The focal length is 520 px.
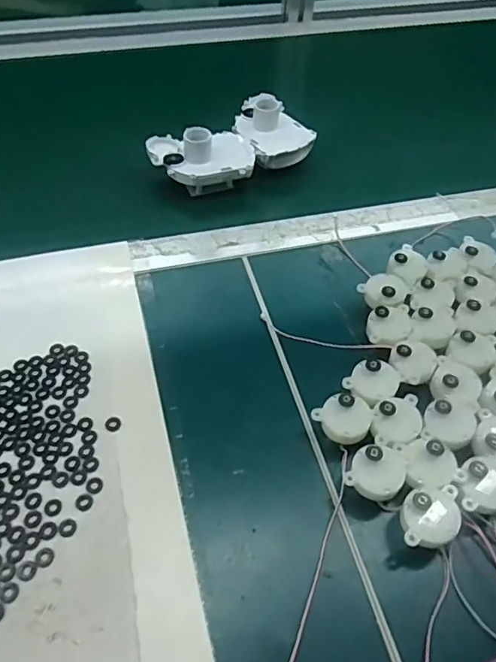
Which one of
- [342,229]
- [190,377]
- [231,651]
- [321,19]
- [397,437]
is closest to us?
[231,651]

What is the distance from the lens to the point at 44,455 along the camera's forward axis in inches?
13.49

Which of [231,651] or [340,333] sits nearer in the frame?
[231,651]

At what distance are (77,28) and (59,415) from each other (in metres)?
0.669

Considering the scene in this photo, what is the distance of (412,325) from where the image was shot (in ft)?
1.274

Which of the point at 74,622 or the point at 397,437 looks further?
the point at 397,437

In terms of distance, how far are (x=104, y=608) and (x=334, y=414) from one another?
0.178 m

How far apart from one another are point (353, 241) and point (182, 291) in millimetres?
167

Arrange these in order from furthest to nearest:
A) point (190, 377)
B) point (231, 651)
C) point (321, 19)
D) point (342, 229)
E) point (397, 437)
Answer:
point (321, 19), point (342, 229), point (190, 377), point (397, 437), point (231, 651)

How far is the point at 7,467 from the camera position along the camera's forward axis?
13.26 inches

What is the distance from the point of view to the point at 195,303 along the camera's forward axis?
430 mm

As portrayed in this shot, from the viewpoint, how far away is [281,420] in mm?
366

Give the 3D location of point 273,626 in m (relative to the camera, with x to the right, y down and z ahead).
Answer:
(0.014, 0.164, 0.290)

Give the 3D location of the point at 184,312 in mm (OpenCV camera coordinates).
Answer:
(-52, -16, 424)

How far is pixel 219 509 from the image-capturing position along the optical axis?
0.329 metres

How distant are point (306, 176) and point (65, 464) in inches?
26.48

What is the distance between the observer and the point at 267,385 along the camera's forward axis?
1.261ft

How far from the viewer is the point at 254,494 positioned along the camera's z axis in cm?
33.6

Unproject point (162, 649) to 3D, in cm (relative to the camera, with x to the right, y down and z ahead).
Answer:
(-4.6, 17.1, 28.0)

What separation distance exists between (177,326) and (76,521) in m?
0.162

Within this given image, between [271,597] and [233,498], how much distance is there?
0.061 metres

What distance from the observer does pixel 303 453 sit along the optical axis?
0.351 m
